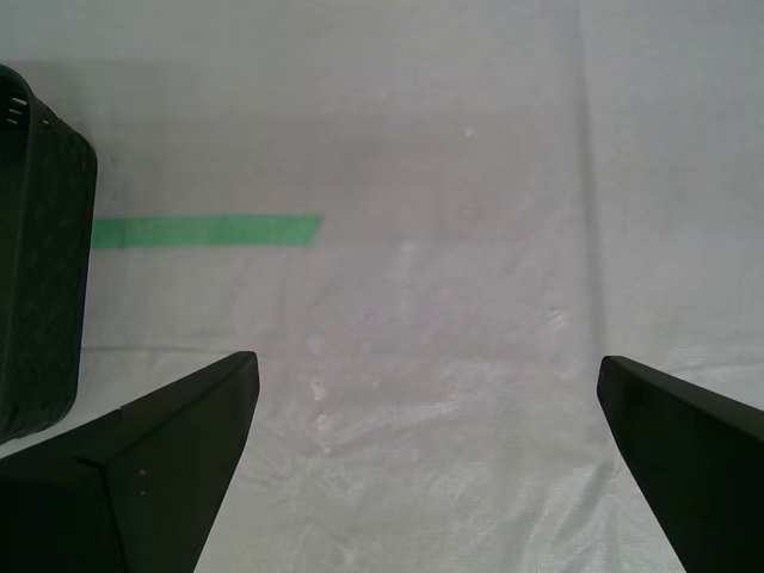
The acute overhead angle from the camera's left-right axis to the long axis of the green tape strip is 0 deg.
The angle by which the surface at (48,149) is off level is 87 deg.
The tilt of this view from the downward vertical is 7 deg.
